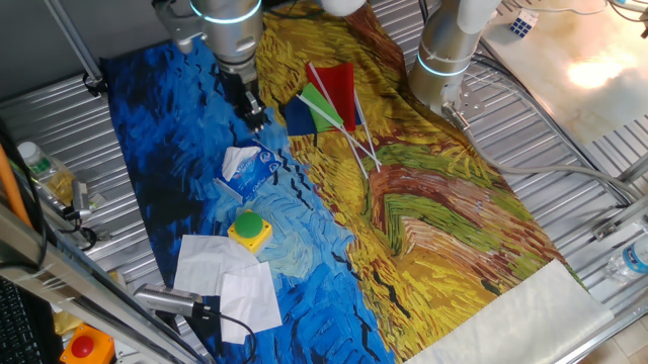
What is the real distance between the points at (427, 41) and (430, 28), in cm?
3.3
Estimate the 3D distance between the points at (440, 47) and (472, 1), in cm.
14.8
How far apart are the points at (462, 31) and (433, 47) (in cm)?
8.0
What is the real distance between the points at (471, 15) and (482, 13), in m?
0.028
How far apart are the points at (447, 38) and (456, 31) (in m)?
0.029
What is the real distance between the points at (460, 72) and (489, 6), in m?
0.190
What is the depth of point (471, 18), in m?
0.925
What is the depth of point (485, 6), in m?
0.909
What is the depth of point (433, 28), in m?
1.006
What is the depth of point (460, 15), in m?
0.923
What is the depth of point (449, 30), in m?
0.975
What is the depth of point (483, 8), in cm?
91.1
